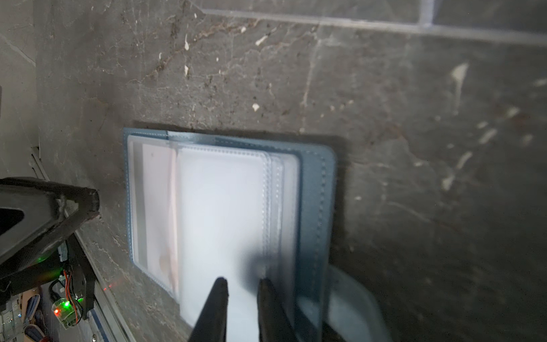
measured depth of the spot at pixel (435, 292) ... 3 inches.
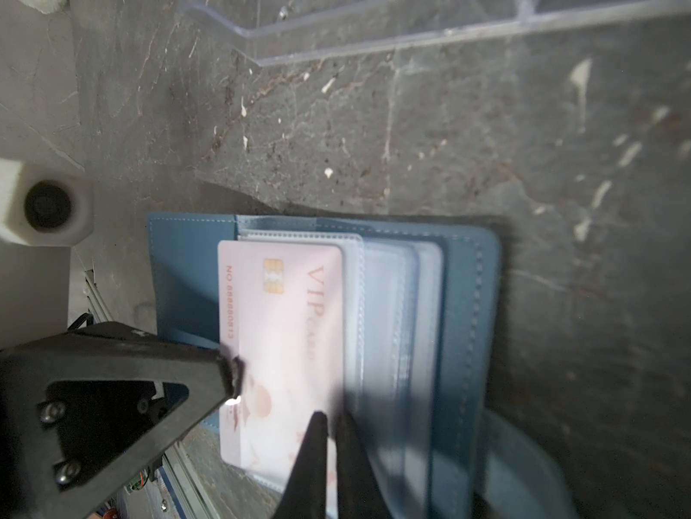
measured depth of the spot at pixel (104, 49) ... 11 inches.
